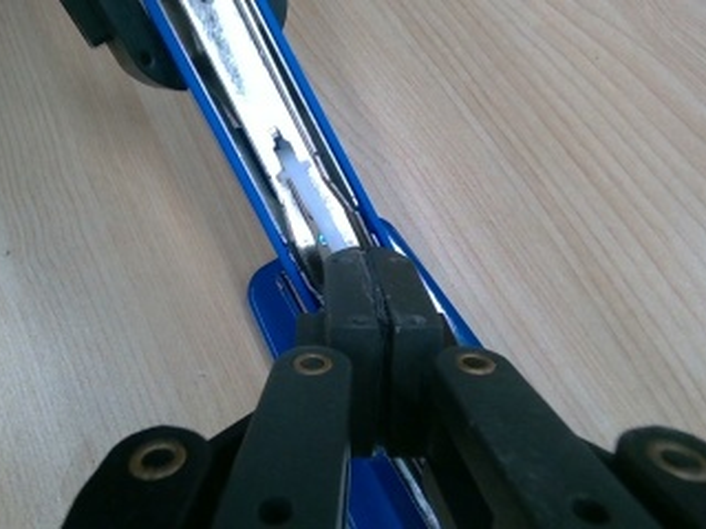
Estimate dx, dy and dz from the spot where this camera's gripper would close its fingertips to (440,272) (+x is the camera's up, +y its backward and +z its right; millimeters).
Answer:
(4, -37, 24)

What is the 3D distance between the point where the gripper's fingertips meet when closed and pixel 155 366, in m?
0.067

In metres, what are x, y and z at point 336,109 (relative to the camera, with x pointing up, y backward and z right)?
(0.054, -0.167, -0.006)

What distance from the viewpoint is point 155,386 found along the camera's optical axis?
0.132 m

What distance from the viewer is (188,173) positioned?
0.509 feet

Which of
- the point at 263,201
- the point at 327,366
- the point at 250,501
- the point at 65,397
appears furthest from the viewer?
the point at 65,397

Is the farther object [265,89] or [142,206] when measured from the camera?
[142,206]

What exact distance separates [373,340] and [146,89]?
5.46 inches

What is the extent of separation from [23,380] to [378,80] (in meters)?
0.149

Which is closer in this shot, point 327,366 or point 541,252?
point 327,366

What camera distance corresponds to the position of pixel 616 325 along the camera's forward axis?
5.79 inches

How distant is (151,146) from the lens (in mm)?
158

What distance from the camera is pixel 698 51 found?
0.606ft

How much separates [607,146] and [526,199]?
0.037 m

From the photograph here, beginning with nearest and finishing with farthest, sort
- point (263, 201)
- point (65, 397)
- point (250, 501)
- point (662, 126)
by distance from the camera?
point (250, 501)
point (263, 201)
point (65, 397)
point (662, 126)

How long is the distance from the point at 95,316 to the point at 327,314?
9.4cm

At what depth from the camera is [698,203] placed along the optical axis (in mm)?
163

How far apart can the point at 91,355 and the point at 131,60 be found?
8.2 cm

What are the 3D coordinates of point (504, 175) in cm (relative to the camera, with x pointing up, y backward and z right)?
(3.0, -16.2, 5.0)

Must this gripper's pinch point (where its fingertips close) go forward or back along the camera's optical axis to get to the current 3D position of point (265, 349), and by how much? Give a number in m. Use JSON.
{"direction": "forward", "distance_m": 0.025}

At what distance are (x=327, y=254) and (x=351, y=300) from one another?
14 millimetres

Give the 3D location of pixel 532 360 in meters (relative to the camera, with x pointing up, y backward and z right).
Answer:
(-0.028, -0.142, 0.052)

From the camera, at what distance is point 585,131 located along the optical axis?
0.557 feet

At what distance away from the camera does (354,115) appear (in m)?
0.166

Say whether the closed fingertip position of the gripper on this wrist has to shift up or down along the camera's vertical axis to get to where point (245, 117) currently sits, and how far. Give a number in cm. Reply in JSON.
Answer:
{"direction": "up", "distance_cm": 3.4}

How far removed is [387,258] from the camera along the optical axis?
9.1 cm

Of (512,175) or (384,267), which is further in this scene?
(512,175)
